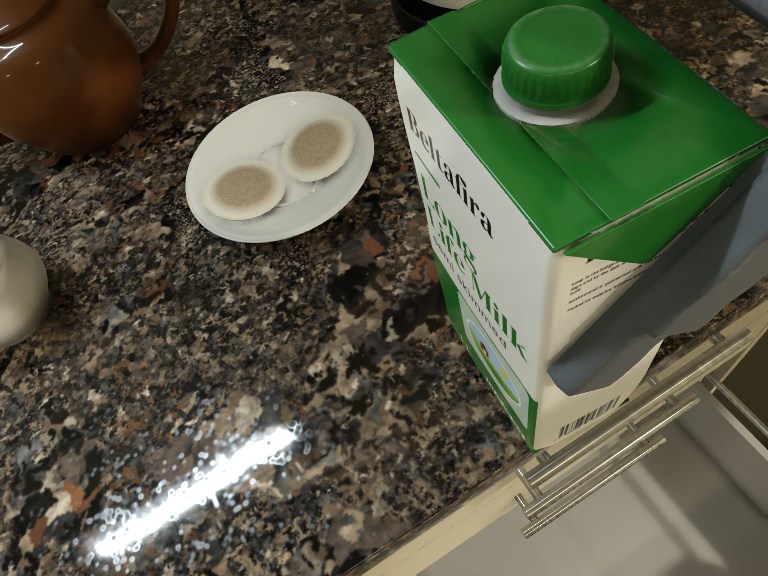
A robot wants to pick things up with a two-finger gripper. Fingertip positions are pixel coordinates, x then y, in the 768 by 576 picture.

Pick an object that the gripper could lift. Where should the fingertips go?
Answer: [[459, 78], [661, 73]]

